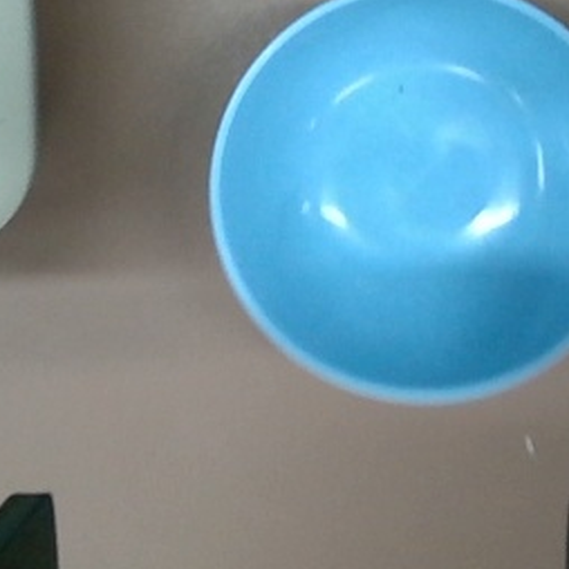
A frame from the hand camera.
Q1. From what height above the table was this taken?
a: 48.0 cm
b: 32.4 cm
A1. b

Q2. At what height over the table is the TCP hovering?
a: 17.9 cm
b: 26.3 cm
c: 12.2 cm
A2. a

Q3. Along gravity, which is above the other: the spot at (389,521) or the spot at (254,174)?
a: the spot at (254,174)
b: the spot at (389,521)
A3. a

